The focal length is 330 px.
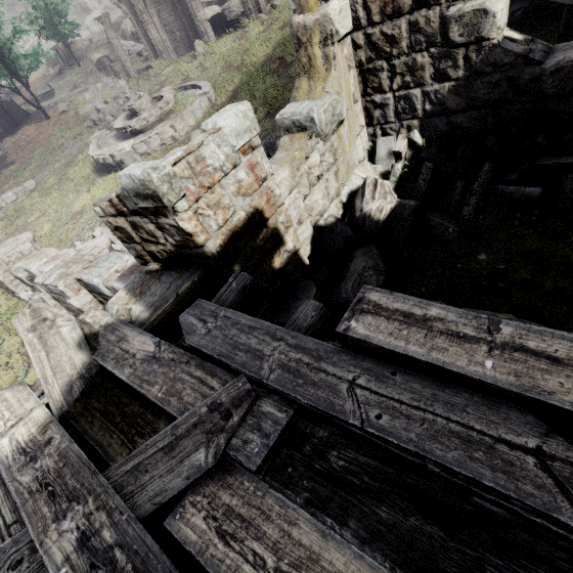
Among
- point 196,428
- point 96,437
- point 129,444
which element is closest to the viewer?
point 196,428

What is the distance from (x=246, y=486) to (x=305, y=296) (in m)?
2.71

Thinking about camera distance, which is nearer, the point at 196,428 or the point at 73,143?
the point at 196,428

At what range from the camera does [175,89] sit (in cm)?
1669

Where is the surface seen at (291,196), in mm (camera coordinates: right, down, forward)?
(67, -1124, 4209)

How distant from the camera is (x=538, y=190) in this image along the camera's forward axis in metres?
4.62

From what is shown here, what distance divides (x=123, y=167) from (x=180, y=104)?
145 inches

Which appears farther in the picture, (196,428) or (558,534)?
(196,428)

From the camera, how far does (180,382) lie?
6.81 feet

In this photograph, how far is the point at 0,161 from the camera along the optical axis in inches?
1015

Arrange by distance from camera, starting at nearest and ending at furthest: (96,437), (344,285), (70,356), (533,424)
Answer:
1. (533,424)
2. (96,437)
3. (70,356)
4. (344,285)

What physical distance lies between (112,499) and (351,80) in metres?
6.23

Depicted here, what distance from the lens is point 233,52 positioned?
58.4 ft

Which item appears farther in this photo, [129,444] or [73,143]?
[73,143]

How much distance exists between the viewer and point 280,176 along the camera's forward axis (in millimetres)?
3997

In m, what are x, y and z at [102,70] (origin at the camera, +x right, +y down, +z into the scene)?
(-21.05, -24.80, 39.77)

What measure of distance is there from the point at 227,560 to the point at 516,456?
1199mm

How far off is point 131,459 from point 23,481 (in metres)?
0.71

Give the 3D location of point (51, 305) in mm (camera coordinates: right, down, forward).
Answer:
(-6178, 523, 8854)

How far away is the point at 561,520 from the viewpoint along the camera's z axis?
1015mm

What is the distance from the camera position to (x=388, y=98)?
5.68m

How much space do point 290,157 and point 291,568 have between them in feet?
15.4

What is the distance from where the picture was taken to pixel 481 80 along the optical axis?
490cm
